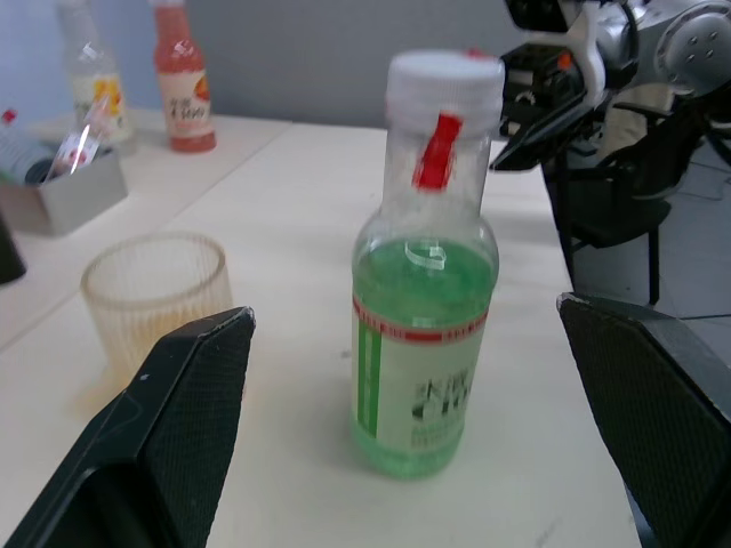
The scene depth at the juice bottle at (x=425, y=331) is 0.180 metres.
Seen from the camera, of point (x=83, y=115) and point (x=468, y=450) the further one is point (x=83, y=115).
The distance between the lens and point (x=449, y=266) is 0.171 metres.
Comparing point (x=420, y=239) and point (x=644, y=513), the more distant object is point (x=420, y=239).
Judging by eye, point (x=95, y=161) is 0.438 metres from the camera.
The camera is separated from point (x=114, y=66) by 0.548 metres.
